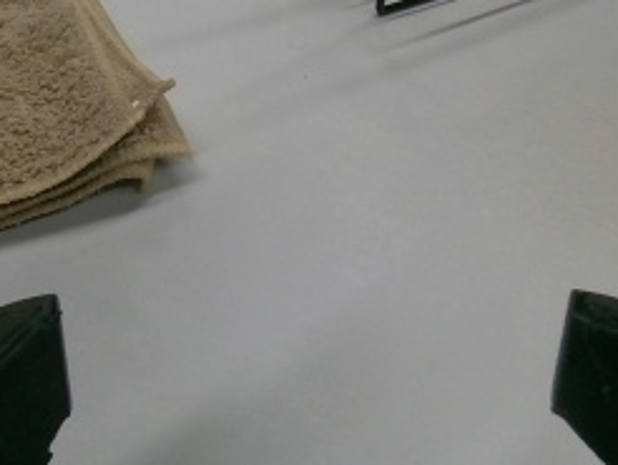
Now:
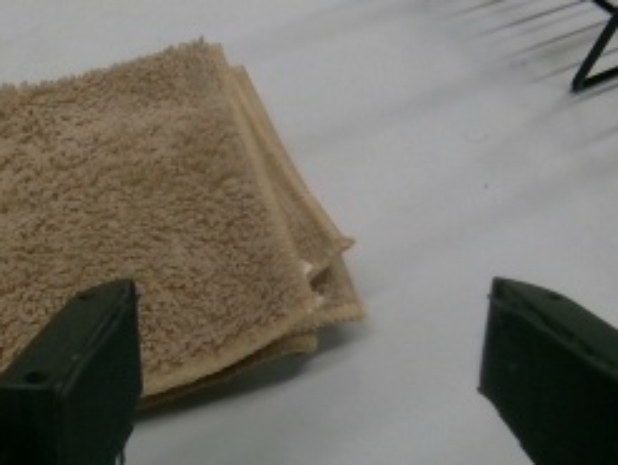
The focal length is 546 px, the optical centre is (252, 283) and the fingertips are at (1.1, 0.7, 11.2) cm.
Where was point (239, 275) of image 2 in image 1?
[77, 120]
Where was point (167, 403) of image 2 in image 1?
[10, 216]
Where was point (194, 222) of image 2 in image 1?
[38, 87]
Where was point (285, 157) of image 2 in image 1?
[122, 44]
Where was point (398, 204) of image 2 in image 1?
[229, 88]
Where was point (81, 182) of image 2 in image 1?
out of view
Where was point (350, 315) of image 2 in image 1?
[179, 151]
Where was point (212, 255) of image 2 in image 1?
[54, 110]
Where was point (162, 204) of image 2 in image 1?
[7, 75]
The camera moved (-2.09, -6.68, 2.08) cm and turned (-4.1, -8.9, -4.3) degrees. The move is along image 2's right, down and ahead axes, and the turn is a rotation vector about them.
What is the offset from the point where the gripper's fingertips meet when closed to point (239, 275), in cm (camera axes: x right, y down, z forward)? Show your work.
Same point in image 1: (77, 120)
Lens distortion: small
With the camera's turn undone = (77, 120) rotated by (4.1, 8.9, 4.3) degrees = (177, 73)
Parallax in y = 73 - 275 = -202 px
Pixels from centre = 73 - 283 = -210 px
Depth = (focal length · move down - pixels from centre · move ahead) / parallax = (546 · (-6.68) - (-210) · 2.08) / (-202) = (-3647.28 - (-436.8)) / (-202) = -3210.48 / (-202) = 15.9 cm
Right of the camera = (x - centre x) · depth / focal length = (239 - 252) · 15.9 / 546 = -0.4 cm
Down from the camera = (y - centre y) · depth / focal length = (275 - 283) · 15.9 / 546 = -0.2 cm
Offset = (right, down, depth) - fingertips = (-0.4, -0.2, 15.9) - (1.1, 0.7, 11.2) = (-1.5, -0.9, 4.7) cm
Between the fingers? no
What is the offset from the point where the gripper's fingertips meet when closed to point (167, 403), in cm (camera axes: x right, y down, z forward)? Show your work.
Same point in image 1: (10, 216)
Lens distortion: small
With the camera's turn undone = (10, 216) rotated by (4.1, 8.9, 4.3) degrees = (110, 166)
Parallax in y = 166 - 403 = -237 px
Pixels from centre = 166 - 283 = -117 px
Depth = (focal length · move down - pixels from centre · move ahead) / parallax = (546 · (-6.68) - (-117) · 2.08) / (-237) = (-3647.28 - (-243.36)) / (-237) = -3403.92 / (-237) = 14.4 cm
Right of the camera = (x - centre x) · depth / focal length = (167 - 252) · 14.4 / 546 = -2.2 cm
Down from the camera = (y - centre y) · depth / focal length = (403 - 283) · 14.4 / 546 = 3.2 cm
Offset = (right, down, depth) - fingertips = (-2.2, 3.2, 14.4) - (1.1, 0.7, 11.2) = (-3.3, 2.5, 3.2) cm
Between the fingers? no
